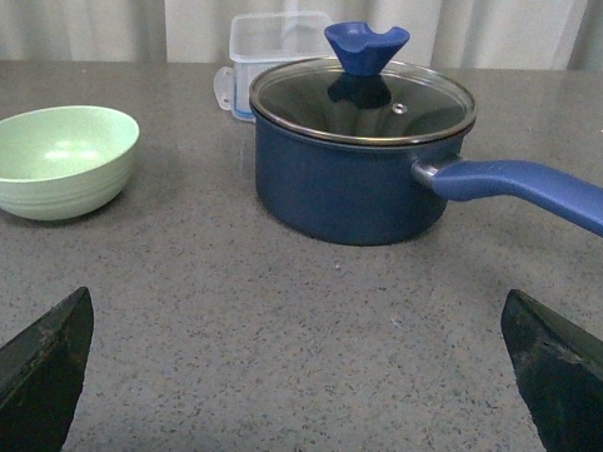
Which way, and how far, should the hand shift sideways to be centered on the green bowl at column 44, row 164 (inches)? 7.4 in left.
What is the depth gap between the gripper fingertips and the green bowl at column 44, row 164, along the approach direction only (inches)? 12.4 in.
